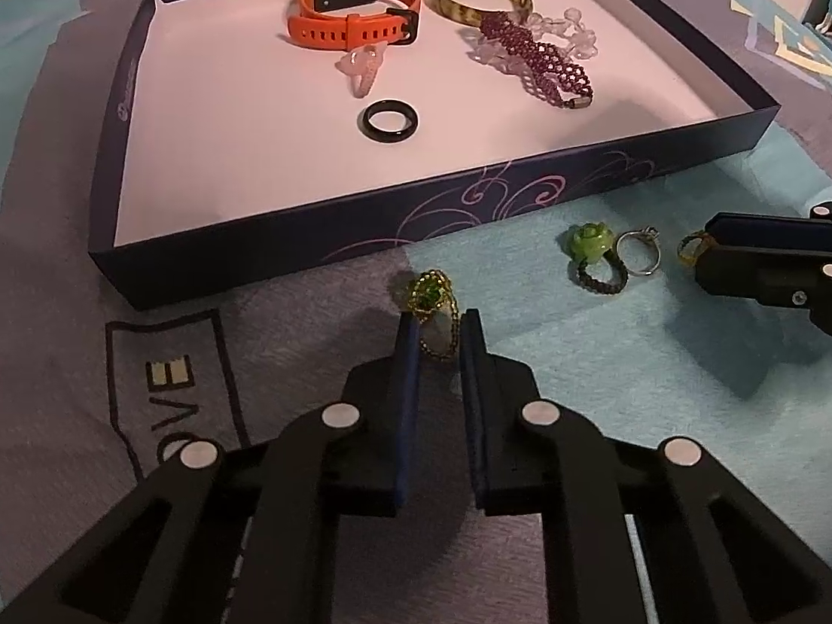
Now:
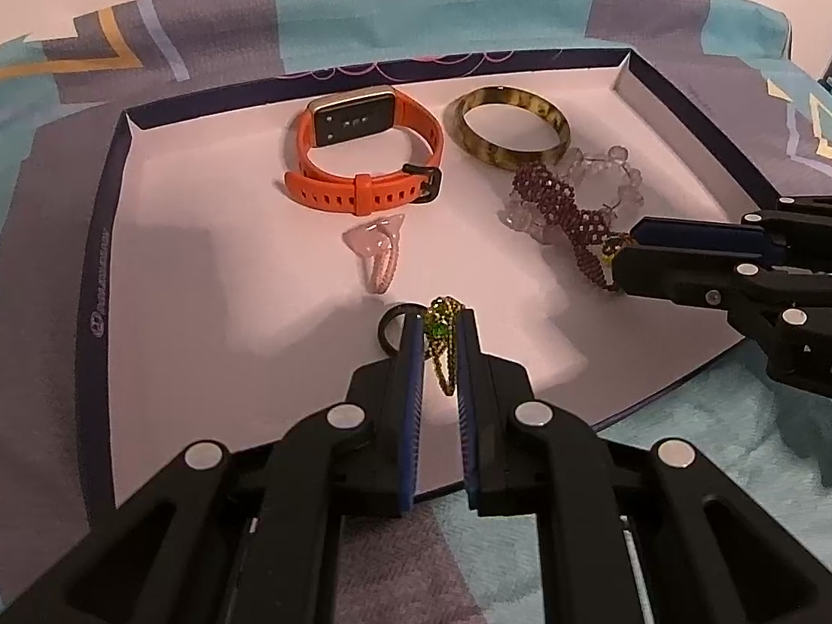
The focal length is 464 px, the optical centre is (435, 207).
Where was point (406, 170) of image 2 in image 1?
[390, 12]
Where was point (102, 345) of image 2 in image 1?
[125, 126]
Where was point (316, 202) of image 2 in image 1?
[314, 40]
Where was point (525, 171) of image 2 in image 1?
[490, 19]
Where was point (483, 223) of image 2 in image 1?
[455, 60]
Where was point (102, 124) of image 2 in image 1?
[126, 7]
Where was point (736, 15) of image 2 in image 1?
out of view
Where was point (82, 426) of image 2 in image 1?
[99, 168]
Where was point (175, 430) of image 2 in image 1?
[178, 199]
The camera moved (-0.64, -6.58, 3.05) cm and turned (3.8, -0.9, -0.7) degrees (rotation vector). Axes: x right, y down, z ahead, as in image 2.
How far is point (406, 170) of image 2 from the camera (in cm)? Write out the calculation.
Match in image 1: (390, 12)
Lens distortion: too large to triangulate
Depth ≈ 18.5 cm
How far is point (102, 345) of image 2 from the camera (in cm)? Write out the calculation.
Match in image 1: (125, 126)
Lens distortion: too large to triangulate
Depth ≈ 11.4 cm
